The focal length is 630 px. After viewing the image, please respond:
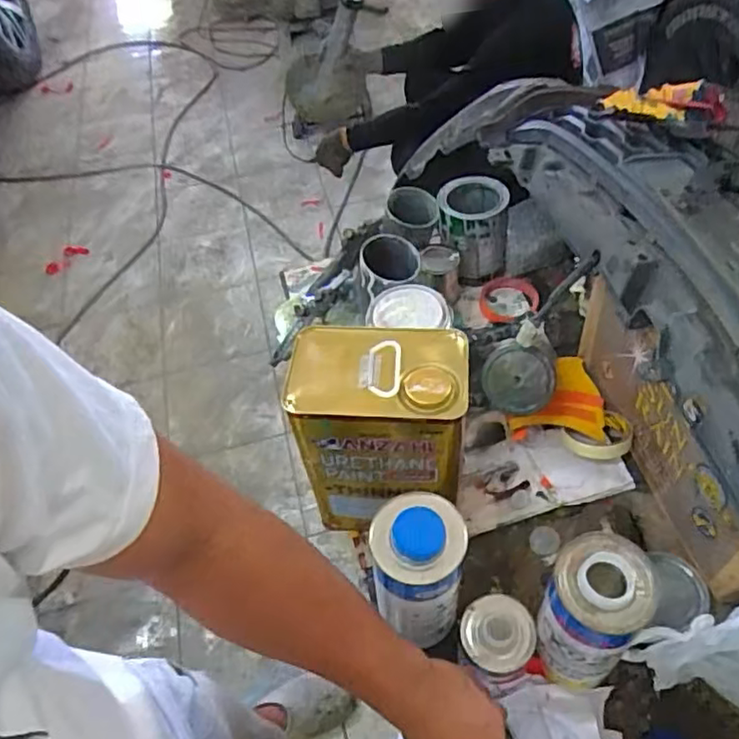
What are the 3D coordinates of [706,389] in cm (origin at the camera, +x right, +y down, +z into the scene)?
(29.4, 1.7, 52.3)

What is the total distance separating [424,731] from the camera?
483 millimetres

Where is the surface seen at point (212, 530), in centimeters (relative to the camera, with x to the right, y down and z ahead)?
(-9.2, 9.5, 38.1)

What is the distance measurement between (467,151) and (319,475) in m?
0.663

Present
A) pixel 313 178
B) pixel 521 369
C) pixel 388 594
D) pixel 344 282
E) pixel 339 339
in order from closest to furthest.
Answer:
1. pixel 388 594
2. pixel 339 339
3. pixel 521 369
4. pixel 344 282
5. pixel 313 178

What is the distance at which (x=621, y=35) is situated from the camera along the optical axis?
6.974 feet

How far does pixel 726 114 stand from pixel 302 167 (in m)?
1.946

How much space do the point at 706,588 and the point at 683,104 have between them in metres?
0.711

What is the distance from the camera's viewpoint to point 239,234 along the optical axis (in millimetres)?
2310

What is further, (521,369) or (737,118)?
(737,118)

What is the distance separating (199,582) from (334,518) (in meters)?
0.340

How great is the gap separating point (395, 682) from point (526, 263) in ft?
2.417

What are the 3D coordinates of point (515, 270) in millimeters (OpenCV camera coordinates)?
(249, -168, 1042)

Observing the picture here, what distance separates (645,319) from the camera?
0.623m

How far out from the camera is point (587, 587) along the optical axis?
1.634ft

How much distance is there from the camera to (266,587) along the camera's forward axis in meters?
0.405

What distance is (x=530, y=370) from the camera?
2.395 ft

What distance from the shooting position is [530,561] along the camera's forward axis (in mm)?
718

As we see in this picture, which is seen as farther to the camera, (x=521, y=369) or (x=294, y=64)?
(x=294, y=64)

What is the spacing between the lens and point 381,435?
57.7 cm

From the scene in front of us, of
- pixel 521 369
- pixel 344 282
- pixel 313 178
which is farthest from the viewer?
pixel 313 178

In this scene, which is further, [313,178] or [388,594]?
[313,178]

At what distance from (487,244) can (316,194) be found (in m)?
1.659
